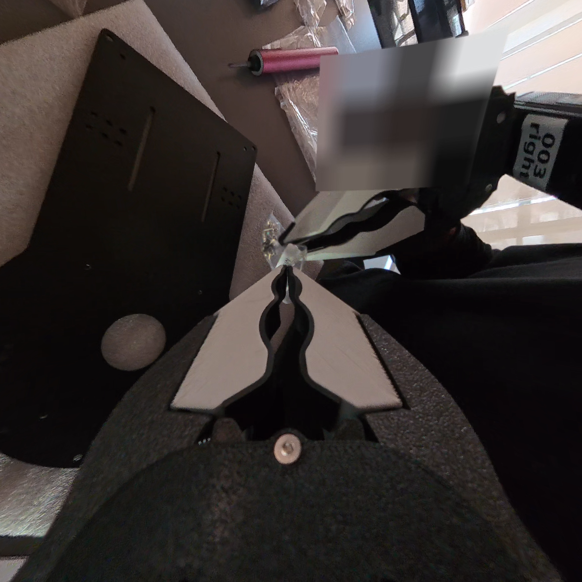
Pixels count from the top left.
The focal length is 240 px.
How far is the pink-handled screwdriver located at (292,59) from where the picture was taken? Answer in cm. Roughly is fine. ~27 centimetres
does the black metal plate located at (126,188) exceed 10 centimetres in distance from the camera yes
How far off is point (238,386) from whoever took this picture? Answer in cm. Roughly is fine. ~7 centimetres
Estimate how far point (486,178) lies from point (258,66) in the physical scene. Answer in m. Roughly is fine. ~0.24 metres
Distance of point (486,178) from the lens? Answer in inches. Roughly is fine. ~7 inches
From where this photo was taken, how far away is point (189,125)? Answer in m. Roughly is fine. ~0.20 metres
